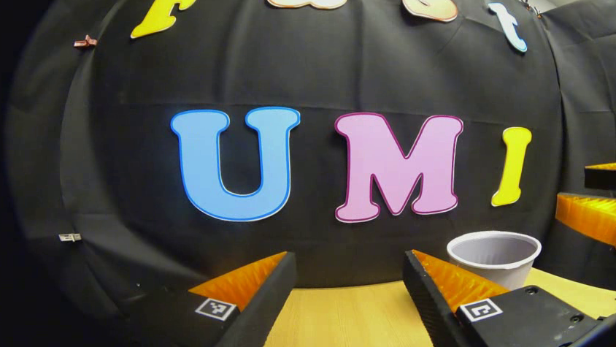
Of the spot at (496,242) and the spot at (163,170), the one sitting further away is the spot at (163,170).
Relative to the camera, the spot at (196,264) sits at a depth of 23.6 inches.
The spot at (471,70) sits 19.6 inches from the camera.
